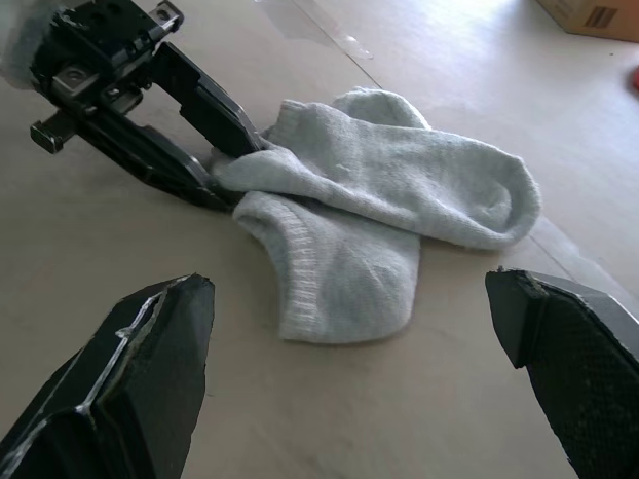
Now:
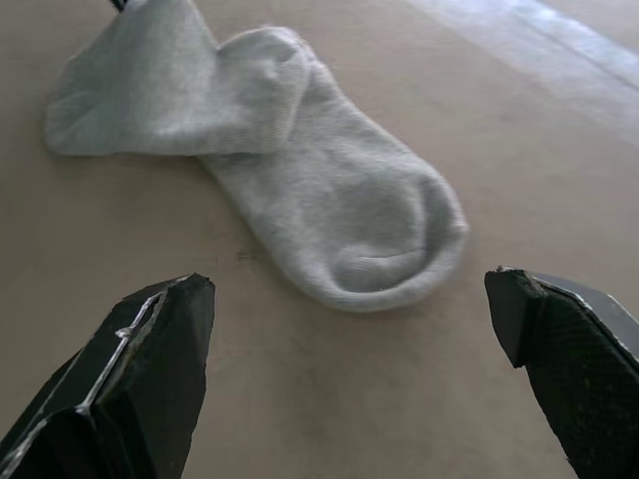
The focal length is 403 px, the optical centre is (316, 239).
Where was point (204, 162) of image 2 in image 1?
hidden
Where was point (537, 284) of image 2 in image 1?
on the gripper
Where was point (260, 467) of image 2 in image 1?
out of view
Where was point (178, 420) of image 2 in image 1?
on the gripper
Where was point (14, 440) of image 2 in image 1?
on the gripper
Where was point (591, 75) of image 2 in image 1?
hidden
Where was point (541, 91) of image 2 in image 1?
hidden
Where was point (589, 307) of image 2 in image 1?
on the gripper
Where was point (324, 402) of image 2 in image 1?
out of view
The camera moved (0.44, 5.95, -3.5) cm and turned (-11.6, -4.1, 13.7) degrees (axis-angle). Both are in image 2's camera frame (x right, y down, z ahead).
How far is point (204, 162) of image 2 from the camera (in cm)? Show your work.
Match in image 1: hidden, so can't triangulate
Depth by eye ≈ 18.2 cm
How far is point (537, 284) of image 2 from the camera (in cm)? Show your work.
Match in image 1: it moves with the camera, so can't triangulate
Depth by eye ≈ 8.3 cm
